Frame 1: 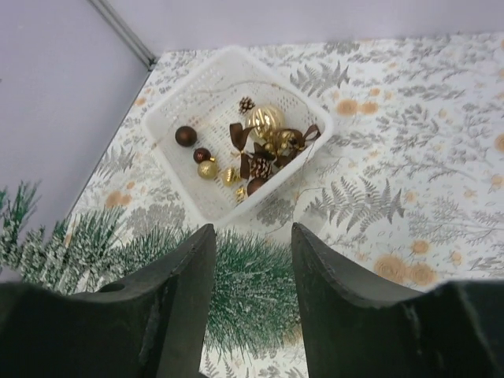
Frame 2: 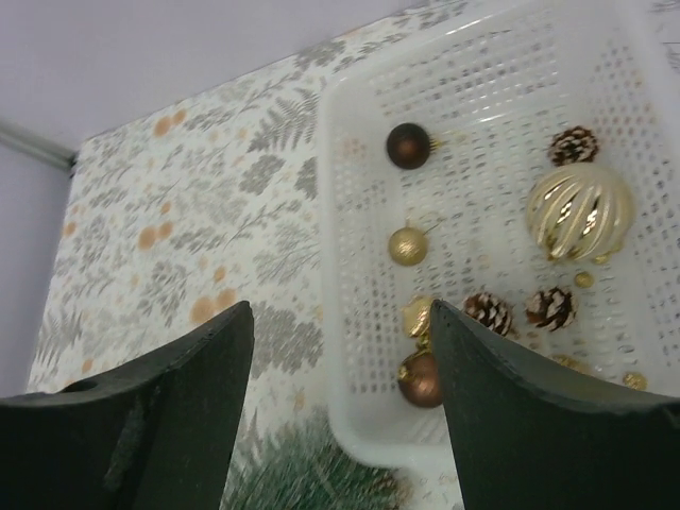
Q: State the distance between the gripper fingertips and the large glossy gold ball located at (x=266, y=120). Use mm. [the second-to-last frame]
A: About 434 mm straight-line.
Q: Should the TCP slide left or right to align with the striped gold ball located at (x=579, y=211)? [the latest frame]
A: Right, that's it.
